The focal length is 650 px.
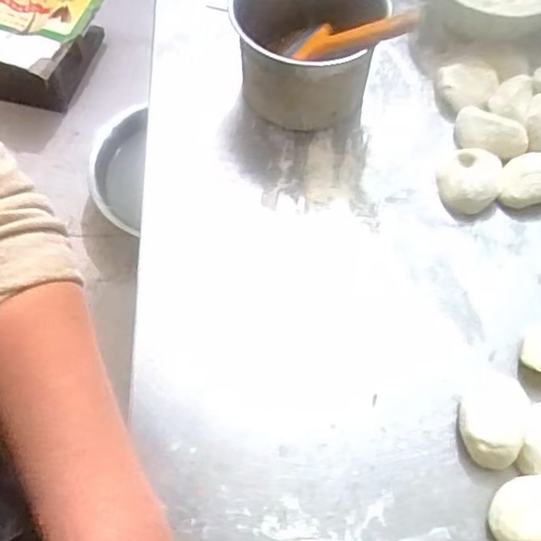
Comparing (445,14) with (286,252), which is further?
(445,14)

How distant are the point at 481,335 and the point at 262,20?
37.7cm

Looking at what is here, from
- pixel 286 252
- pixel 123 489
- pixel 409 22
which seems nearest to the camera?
pixel 123 489

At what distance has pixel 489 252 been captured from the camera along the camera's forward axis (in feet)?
1.814

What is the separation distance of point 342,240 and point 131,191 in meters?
0.981

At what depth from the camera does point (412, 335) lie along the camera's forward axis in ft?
1.671

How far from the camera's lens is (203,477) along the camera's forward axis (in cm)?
45.9

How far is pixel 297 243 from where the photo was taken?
560 millimetres

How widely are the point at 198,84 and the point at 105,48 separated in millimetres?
1146

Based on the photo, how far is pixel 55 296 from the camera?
0.949 ft

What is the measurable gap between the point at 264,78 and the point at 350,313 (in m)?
0.212

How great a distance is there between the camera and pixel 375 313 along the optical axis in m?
0.521

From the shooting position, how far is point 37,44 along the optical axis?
4.761 feet

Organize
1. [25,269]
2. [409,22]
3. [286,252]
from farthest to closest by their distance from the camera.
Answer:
1. [286,252]
2. [409,22]
3. [25,269]

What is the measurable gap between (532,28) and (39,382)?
0.568 m

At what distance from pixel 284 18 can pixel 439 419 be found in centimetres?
41.0

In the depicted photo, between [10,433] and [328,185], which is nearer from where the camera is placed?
[10,433]

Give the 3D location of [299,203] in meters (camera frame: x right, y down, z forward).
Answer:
(0.025, -0.058, 0.569)

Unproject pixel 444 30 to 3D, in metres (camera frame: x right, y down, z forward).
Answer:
(0.168, -0.232, 0.637)

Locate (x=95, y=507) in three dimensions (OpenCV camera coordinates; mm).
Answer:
(-66, 89, 241)

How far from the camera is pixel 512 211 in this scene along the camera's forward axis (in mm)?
570

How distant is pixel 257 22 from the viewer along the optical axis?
66.0 centimetres

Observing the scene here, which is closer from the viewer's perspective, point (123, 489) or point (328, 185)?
point (123, 489)
